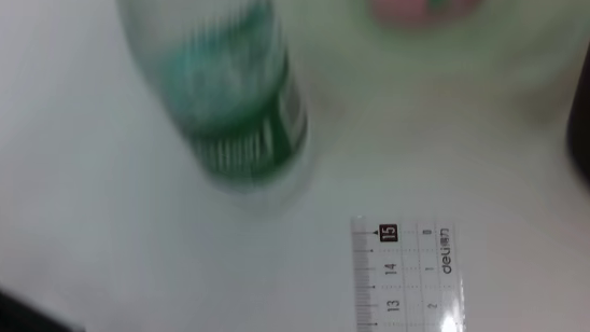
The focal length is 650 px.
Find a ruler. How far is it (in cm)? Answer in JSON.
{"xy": [409, 285], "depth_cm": 28.9}
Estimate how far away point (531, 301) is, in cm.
27.4
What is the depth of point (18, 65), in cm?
41.1
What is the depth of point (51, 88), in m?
0.395
